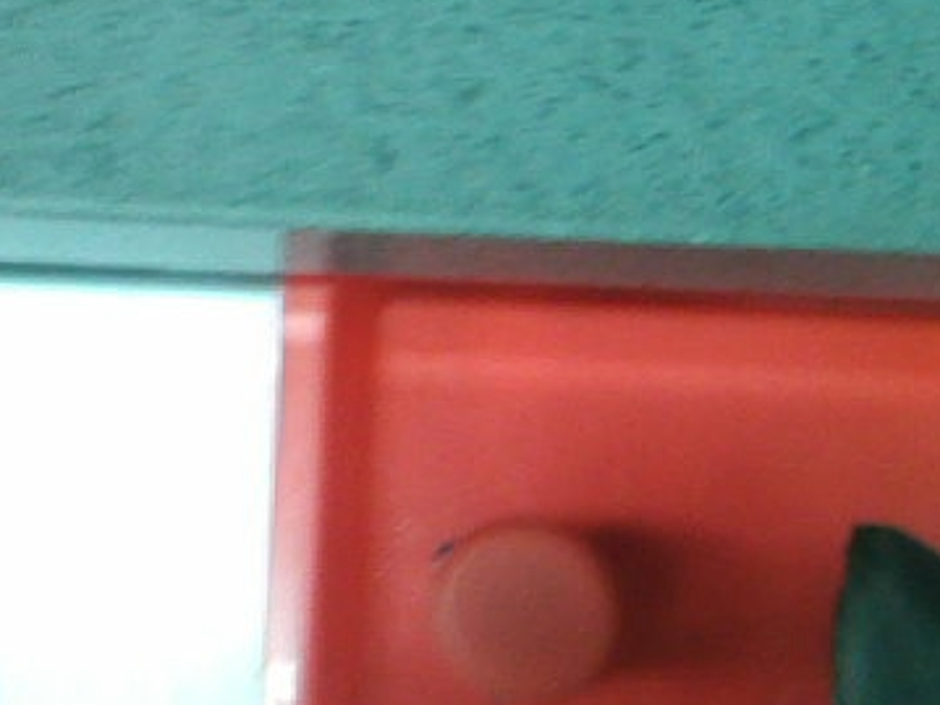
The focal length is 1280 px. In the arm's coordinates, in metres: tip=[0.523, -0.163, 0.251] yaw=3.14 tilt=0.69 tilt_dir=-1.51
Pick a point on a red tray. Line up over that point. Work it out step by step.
Red tray: at (716, 436)
Where the gripper would land: (470, 684)
Offset right in the image ≈ 0.067 m
Offset up in the image ≈ 0.062 m
Image right, in the arm's axes = (cos(yaw), sin(yaw)) = (cos(3.14), sin(3.14)) = (-1.000, 0.002)
Image up, in the arm's axes = (-sin(yaw), cos(yaw)) = (-0.002, -1.000)
Move = offset right * image right + offset up * image up = 0.067 * (-1.000, 0.002) + 0.062 * (-0.002, -1.000) = (-0.067, -0.062) m
New position = tip + move = (0.523, -0.163) + (-0.067, -0.062) = (0.456, -0.225) m
Distance to move = sqrt((-0.067)^2 + (-0.062)^2) = 0.091 m
Lined up before moving (within 0.02 m)? 0.091 >= 0.02, so no
